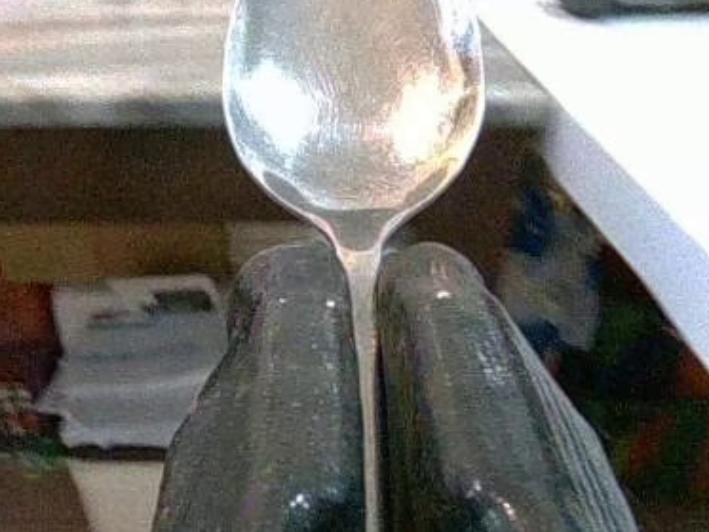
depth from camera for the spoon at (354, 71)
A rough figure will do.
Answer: About 0.12 m
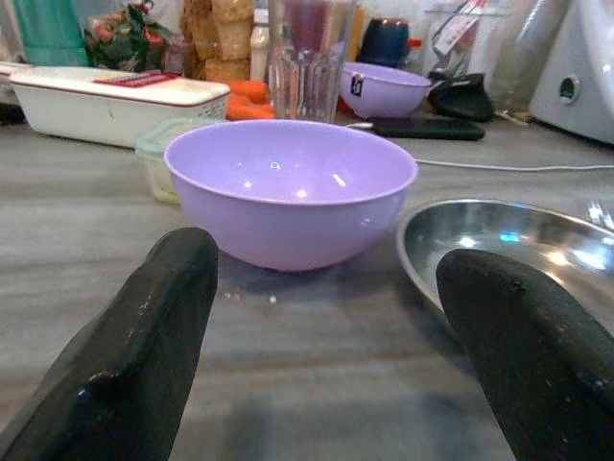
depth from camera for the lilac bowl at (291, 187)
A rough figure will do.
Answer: About 0.27 m
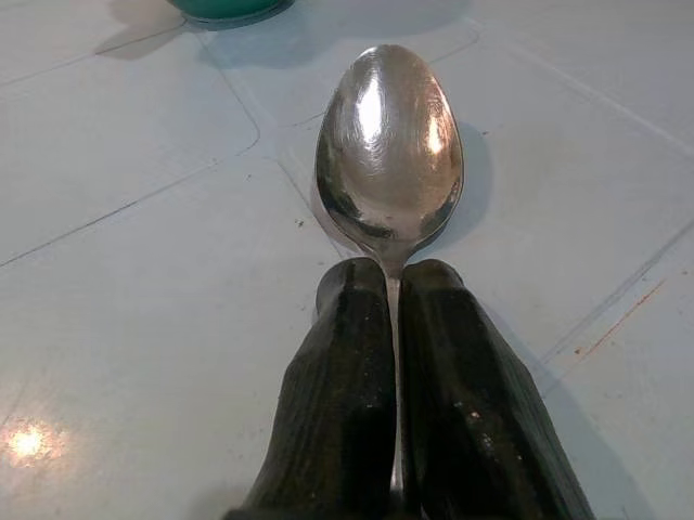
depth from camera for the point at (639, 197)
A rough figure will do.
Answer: About 0.12 m
